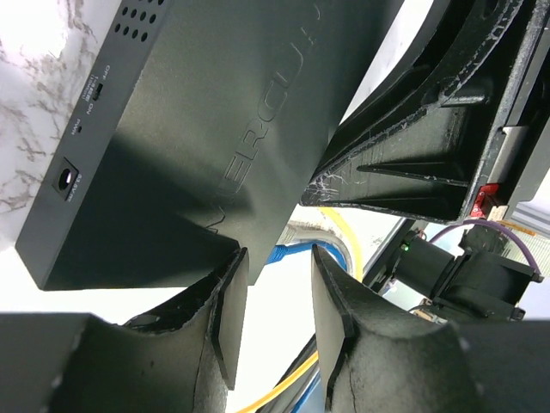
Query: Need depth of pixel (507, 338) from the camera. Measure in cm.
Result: Around 3.3 centimetres.
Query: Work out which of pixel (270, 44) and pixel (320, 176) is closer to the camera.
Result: Pixel (270, 44).
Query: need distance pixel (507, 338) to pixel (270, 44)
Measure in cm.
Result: Around 10.6 centimetres.
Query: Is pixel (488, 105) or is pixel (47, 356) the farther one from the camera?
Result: Pixel (488, 105).
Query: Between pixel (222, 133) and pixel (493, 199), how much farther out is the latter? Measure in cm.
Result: Around 3.7 centimetres.
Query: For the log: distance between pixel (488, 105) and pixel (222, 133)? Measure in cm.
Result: Around 10.1 centimetres.
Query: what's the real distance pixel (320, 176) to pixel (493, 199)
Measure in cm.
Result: Around 7.9 centimetres.
